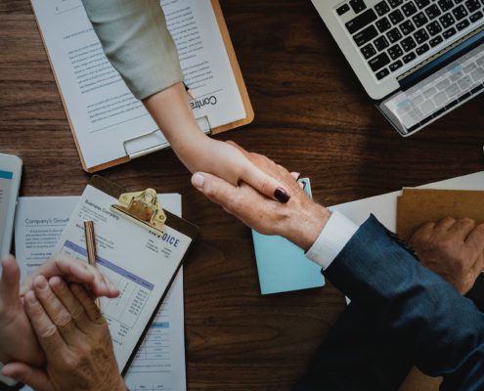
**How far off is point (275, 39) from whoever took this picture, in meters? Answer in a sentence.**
The range from the camera to point (275, 39) is 0.959 m.

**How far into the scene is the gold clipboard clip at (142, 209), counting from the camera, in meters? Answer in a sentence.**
The estimated depth of the gold clipboard clip at (142, 209) from the camera is 0.964 m.

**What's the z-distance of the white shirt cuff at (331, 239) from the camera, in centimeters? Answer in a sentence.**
The range from the camera to the white shirt cuff at (331, 239) is 84.5 cm.

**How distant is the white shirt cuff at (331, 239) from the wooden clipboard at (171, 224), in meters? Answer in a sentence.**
The actual distance between the wooden clipboard at (171, 224) and the white shirt cuff at (331, 239) is close to 0.228 m.

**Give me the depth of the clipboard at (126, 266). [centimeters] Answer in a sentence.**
Looking through the camera, the clipboard at (126, 266) is about 97.5 cm away.

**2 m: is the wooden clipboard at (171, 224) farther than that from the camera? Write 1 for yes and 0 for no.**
0

